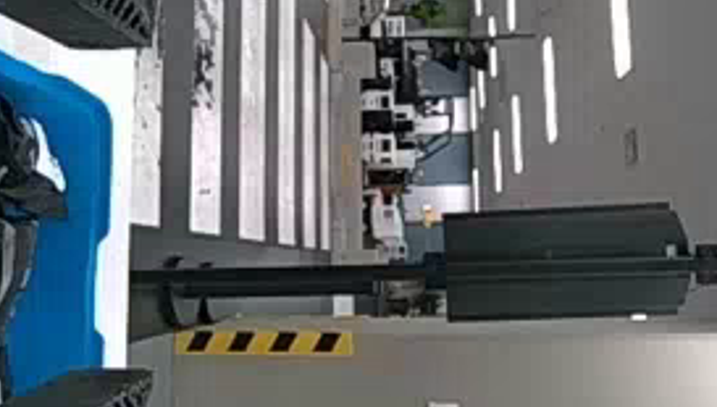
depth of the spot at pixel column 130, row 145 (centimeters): 69.4
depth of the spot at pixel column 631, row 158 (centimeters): 432.7
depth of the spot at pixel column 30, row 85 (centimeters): 42.0
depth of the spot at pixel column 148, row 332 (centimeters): 230.1
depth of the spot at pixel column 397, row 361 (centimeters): 239.8
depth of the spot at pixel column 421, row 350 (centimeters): 239.3
